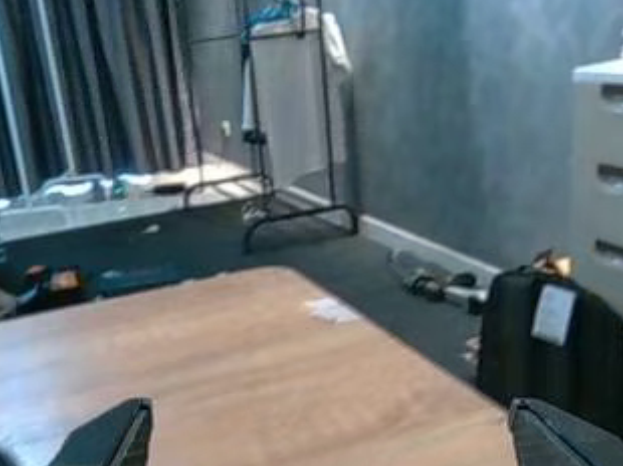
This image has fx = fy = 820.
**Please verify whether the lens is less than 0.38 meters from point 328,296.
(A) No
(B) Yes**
A

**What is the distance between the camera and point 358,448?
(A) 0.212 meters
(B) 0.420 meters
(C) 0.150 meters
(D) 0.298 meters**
B

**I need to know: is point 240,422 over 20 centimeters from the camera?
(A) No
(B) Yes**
B

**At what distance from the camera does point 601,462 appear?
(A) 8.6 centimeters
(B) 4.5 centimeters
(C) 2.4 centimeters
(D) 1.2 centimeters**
A

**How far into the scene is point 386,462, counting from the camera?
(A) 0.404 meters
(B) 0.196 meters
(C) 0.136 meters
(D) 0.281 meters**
A

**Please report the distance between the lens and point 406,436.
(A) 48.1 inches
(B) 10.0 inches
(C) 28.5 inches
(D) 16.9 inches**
D

